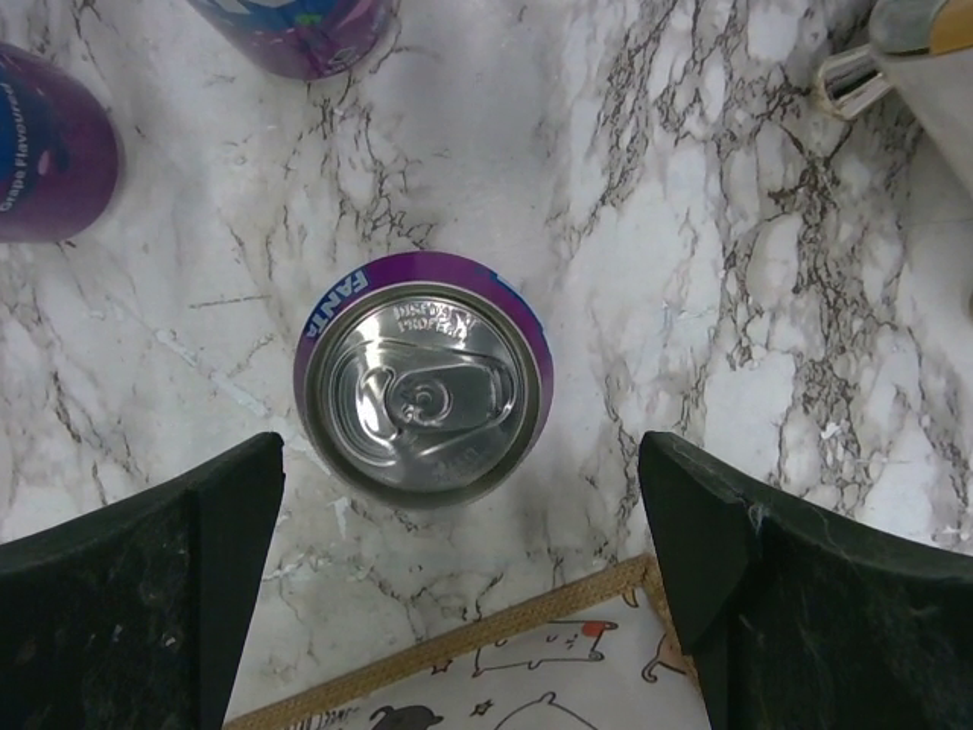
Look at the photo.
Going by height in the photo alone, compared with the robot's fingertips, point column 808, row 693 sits lower.
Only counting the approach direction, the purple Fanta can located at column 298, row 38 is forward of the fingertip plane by 4.2 in.
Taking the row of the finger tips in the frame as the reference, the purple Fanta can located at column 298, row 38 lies above it.
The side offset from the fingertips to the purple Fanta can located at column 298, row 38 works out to 1.9 in left.
